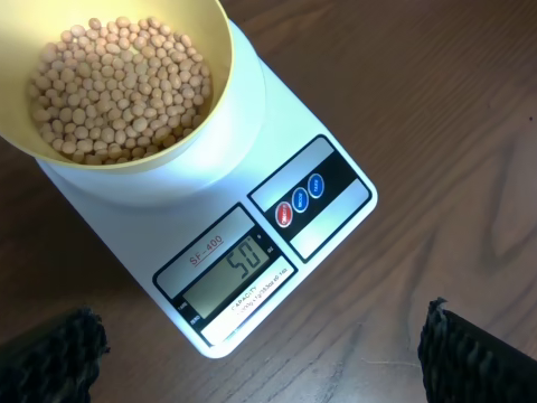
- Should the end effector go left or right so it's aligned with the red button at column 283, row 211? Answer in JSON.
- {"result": "right"}
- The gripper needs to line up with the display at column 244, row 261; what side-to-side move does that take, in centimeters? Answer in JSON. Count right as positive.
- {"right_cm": -1.3}
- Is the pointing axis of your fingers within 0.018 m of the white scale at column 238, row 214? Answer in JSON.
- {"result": false}
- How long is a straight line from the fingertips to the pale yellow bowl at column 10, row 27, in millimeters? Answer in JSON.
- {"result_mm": 183}
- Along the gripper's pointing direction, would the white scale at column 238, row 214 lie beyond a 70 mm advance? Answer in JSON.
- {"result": true}
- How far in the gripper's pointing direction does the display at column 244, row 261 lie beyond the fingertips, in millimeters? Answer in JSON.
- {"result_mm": 108}
